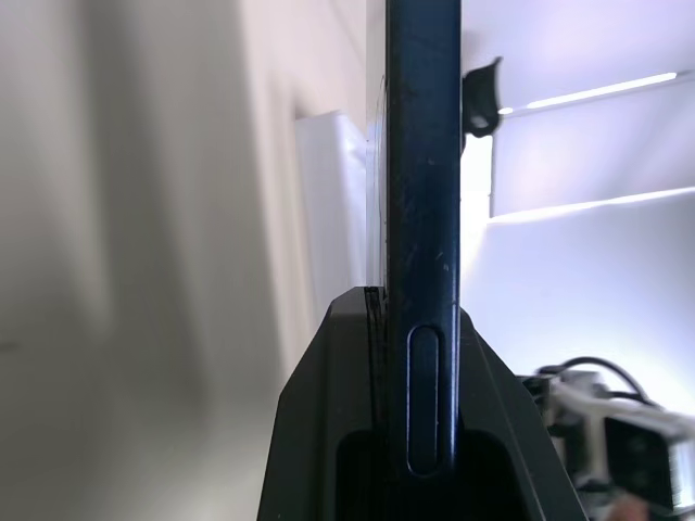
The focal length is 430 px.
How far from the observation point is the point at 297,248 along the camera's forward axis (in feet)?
0.656

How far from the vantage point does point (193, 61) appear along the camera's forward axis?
5.55 inches

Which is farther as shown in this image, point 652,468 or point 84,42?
point 652,468

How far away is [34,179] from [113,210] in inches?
0.74

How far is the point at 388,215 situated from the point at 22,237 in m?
0.069

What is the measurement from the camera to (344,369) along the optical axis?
6.8 centimetres

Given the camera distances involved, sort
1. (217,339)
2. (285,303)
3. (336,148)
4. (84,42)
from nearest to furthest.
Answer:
(84,42), (217,339), (285,303), (336,148)

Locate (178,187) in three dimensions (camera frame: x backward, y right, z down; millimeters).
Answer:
(-124, -49, -22)

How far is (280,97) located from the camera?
0.204m

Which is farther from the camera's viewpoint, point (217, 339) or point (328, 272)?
point (328, 272)

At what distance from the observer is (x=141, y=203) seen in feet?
0.358

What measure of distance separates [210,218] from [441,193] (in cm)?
9.8

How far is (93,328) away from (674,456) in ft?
0.847

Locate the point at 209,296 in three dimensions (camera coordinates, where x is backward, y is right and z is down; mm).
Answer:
(-131, -42, 11)

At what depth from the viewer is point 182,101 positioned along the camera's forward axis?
0.432 ft

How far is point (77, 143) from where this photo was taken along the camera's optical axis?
93mm

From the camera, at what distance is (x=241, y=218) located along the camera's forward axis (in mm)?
156

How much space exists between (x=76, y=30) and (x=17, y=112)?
2.8cm

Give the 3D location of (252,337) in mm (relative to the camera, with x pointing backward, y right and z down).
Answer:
(-151, -33, 26)

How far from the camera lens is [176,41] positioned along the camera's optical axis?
0.133 meters

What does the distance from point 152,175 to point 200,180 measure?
0.073ft

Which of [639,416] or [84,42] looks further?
[639,416]

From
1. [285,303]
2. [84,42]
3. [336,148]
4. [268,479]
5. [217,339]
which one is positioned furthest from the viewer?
[336,148]
